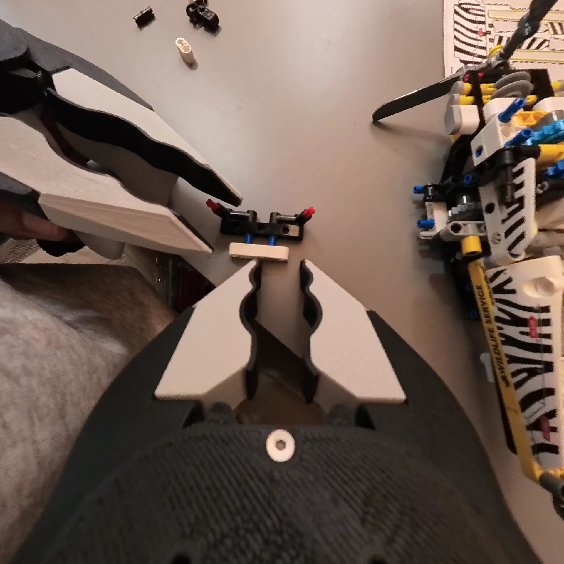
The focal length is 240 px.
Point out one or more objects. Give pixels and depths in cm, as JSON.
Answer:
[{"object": "small white beam", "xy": [259, 252], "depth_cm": 15.2}, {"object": "grey counter", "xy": [305, 122], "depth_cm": 17.3}, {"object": "white connector", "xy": [185, 50], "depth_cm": 17.9}, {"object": "black sub-assembly", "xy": [262, 224], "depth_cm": 15.4}]

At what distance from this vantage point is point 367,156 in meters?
0.17

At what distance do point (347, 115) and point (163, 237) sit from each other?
15.8 centimetres

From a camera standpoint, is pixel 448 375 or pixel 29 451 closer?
pixel 29 451

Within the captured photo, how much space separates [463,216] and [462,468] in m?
0.13

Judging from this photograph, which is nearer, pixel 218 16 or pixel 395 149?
pixel 395 149

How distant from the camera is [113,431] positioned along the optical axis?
0.06 metres

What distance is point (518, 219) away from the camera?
0.329 feet

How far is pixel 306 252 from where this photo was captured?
0.16 meters

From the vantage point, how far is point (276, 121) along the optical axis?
0.17 metres

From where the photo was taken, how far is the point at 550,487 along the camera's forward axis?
0.10m

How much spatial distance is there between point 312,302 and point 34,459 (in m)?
0.12

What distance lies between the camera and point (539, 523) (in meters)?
0.13

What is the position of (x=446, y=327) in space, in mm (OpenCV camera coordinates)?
(102, 28, 147)

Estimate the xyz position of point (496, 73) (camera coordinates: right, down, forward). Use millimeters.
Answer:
(117, -113, 128)

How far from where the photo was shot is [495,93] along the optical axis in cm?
12.4

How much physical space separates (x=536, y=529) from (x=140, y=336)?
258 mm

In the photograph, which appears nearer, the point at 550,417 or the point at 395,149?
the point at 550,417
